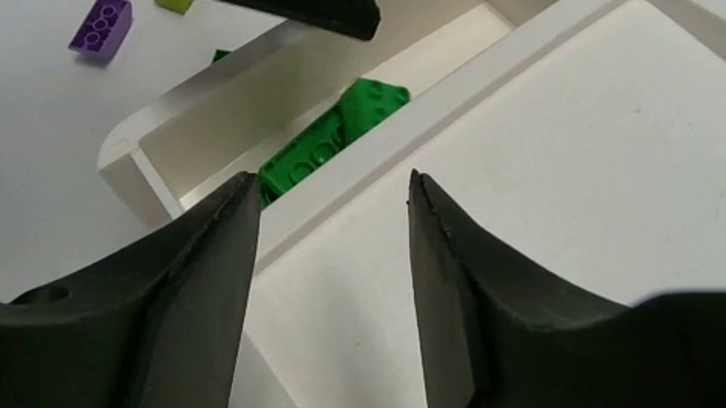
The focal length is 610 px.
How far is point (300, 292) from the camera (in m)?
0.222
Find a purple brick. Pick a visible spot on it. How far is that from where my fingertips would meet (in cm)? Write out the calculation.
Where the fingertips would meet: at (333, 187), depth ≈ 14.9 cm
Purple brick: at (102, 33), depth ≈ 54.7 cm
Forward = object depth − fingertip depth = 54.7 − 14.9 = 39.8 cm
Right of the fingertips ≈ -22.6 cm
Down from the fingertips ≈ -9.5 cm
Total distance = √(forward² + right² + down²) = √(39.8² + (-22.6)² + (-9.5)²) = 46.7 cm
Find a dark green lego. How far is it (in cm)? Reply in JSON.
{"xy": [366, 102], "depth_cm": 30.5}
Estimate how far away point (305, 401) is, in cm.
20.2
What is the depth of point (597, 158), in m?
0.251
